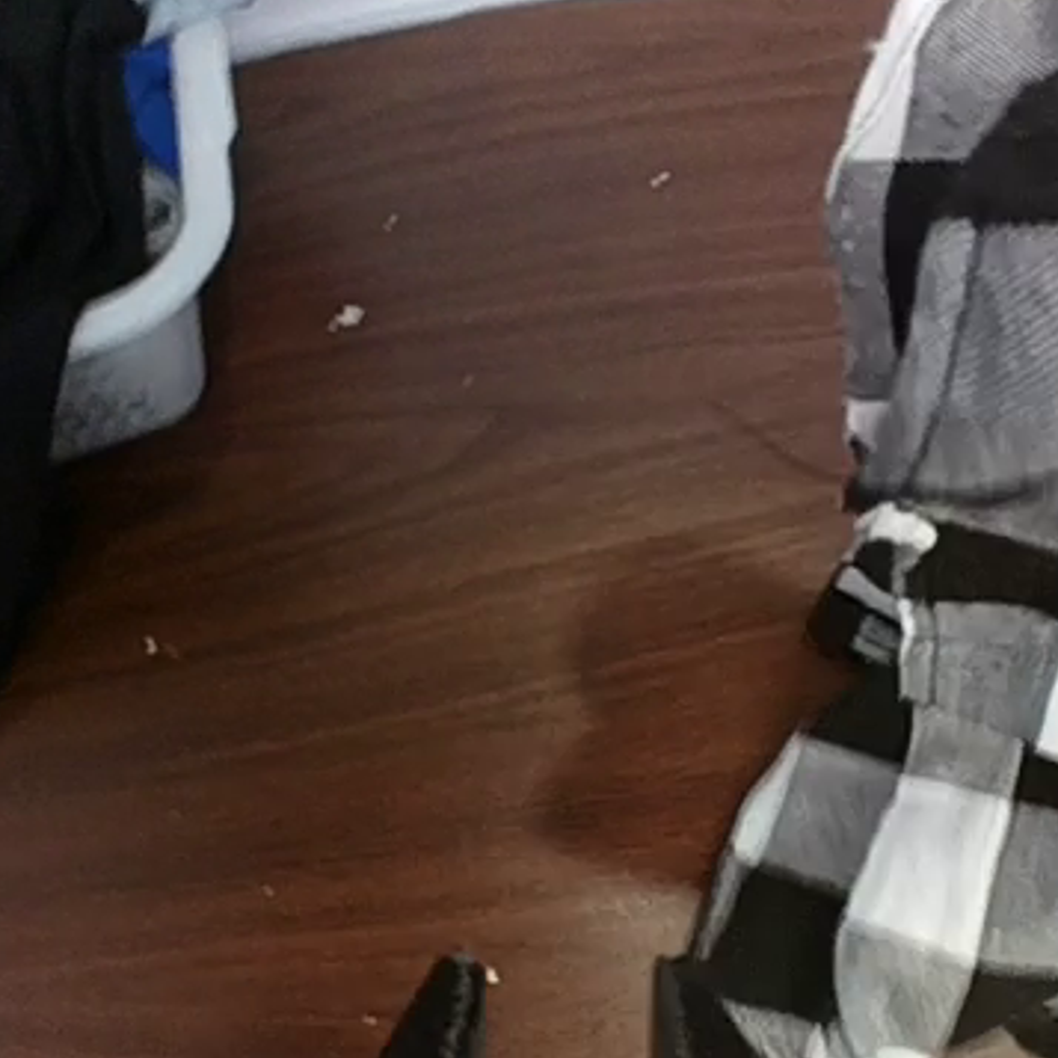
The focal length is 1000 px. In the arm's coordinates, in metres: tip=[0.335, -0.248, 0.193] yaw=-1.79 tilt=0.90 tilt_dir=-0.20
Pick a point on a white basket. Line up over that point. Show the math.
White basket: pixel (140, 321)
Spot straight below the gripper: (576, 975)
Gap right in the picture ≈ -0.115 m
Gap up in the picture ≈ 0.154 m
Picture right, in the arm's axes = (cos(yaw), sin(yaw)) = (cos(-1.79), sin(-1.79)) = (-0.217, -0.976)
Picture up, in the arm's axes = (-sin(yaw), cos(yaw)) = (0.976, -0.217)
Move = gap right × picture right + gap up × picture up = -0.115 × (-0.217, -0.976) + 0.154 × (0.976, -0.217) = (0.175, 0.079) m
Target = tip + move = (0.335, -0.248) + (0.175, 0.079) = (0.510, -0.169) m
Length of the move = √(0.175² + 0.079²) = 0.192 m
Lined up to begin with (within 0.02 m)? 0.192 ≥ 0.02, so no
